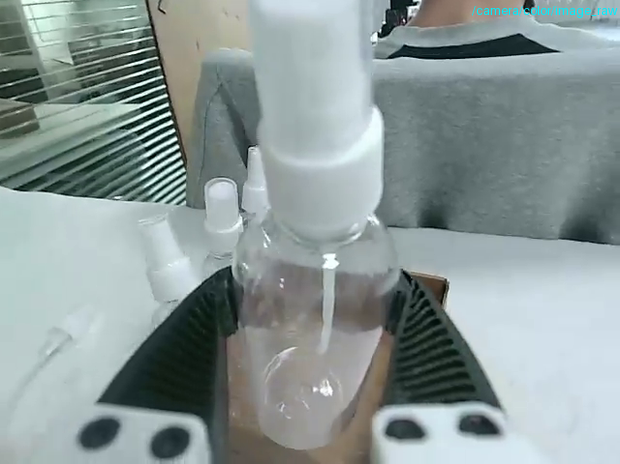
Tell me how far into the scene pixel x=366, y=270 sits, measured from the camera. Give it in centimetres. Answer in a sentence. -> Pixel x=366, y=270 is at a depth of 11.3 centimetres.
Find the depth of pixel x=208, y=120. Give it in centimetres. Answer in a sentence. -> The z-distance from the camera to pixel x=208, y=120 is 46.8 centimetres.
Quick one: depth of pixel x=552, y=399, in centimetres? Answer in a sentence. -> The camera sees pixel x=552, y=399 at a depth of 28.6 centimetres.
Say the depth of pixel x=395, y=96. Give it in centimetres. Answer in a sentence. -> In this image, the depth of pixel x=395, y=96 is roughly 37.2 centimetres.
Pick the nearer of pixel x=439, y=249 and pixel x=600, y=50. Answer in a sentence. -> Comparing pixel x=439, y=249 and pixel x=600, y=50, the smaller distance from the camera belongs to pixel x=600, y=50.
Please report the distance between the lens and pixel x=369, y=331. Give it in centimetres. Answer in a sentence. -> Pixel x=369, y=331 appears at a camera distance of 12.5 centimetres.
